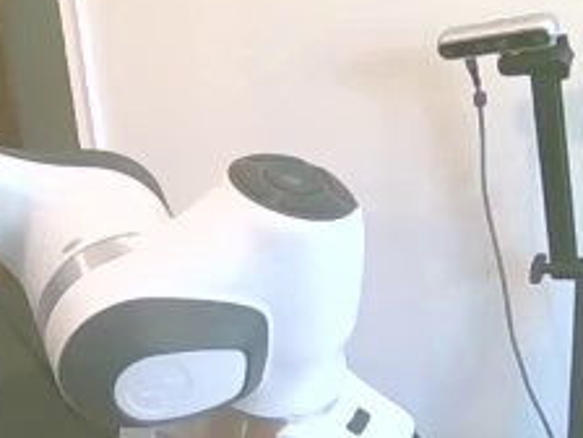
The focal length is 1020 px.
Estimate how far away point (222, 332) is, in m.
0.508
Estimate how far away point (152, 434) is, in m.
0.670
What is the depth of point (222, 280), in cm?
51.1
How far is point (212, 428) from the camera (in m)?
0.605
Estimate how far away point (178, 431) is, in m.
0.656
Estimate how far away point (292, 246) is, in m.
0.508
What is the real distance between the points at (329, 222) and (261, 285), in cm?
4.6
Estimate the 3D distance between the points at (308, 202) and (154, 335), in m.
0.102
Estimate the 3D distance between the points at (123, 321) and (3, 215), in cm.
12.3
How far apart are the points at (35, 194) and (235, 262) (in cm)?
13.5
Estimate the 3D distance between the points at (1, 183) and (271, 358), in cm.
17.8
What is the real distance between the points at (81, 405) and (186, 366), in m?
0.059
